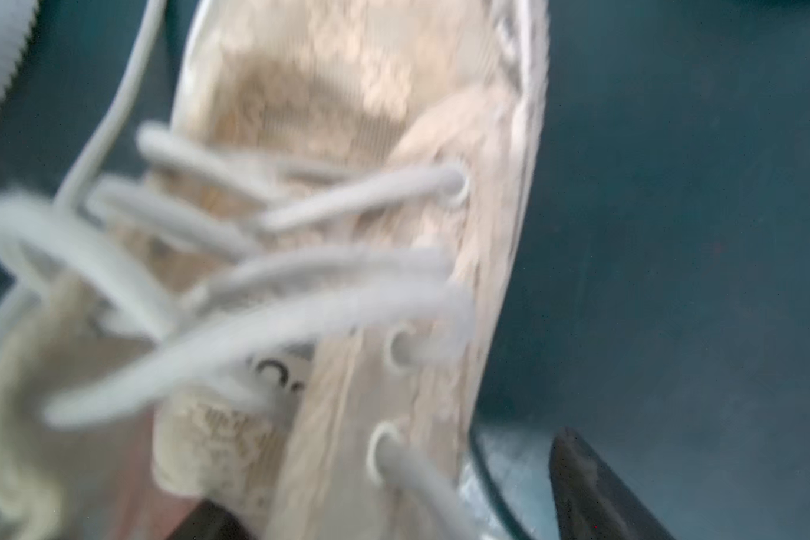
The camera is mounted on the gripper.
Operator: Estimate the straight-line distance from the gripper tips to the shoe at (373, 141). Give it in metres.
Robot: Around 0.074 meters to the shoe at (373, 141).
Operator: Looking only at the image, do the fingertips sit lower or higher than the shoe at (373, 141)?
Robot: In the image, the fingertips appear lower than the shoe at (373, 141).
